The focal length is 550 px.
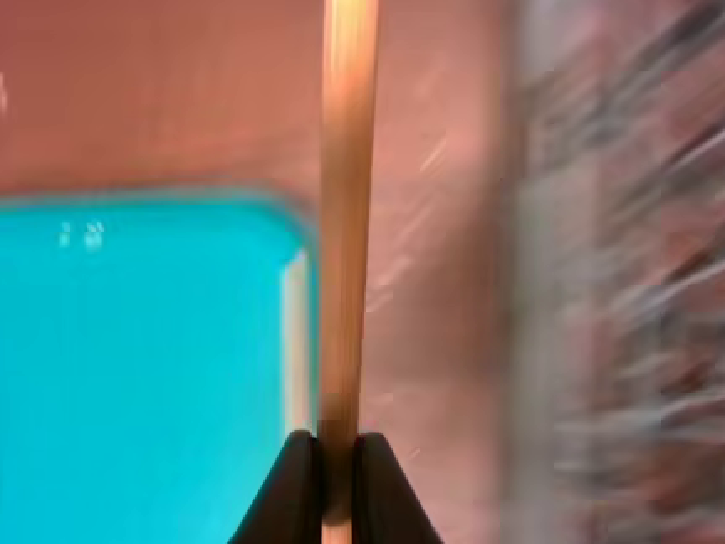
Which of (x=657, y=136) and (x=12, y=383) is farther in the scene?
(x=12, y=383)

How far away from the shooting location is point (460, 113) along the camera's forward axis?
25.9 centimetres

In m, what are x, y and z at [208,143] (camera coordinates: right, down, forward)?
(-0.082, -0.068, 0.284)

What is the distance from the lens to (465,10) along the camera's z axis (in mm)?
254

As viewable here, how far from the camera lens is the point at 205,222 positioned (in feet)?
0.942

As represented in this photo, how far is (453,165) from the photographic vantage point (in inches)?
10.33

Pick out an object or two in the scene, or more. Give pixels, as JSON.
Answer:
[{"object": "thin light wooden chopstick", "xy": [348, 165]}]

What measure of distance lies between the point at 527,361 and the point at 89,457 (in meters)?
0.253

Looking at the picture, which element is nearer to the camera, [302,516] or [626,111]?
[302,516]

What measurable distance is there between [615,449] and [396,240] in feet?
0.464

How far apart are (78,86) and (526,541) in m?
0.338

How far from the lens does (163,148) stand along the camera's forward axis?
0.289 metres

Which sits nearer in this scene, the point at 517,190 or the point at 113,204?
the point at 517,190

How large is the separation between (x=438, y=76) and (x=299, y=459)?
220 mm

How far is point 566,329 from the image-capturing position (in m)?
0.261

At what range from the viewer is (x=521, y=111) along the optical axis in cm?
25.4

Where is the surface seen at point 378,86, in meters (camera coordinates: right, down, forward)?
(0.008, -0.092, 0.271)

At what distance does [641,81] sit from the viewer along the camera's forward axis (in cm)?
24.4
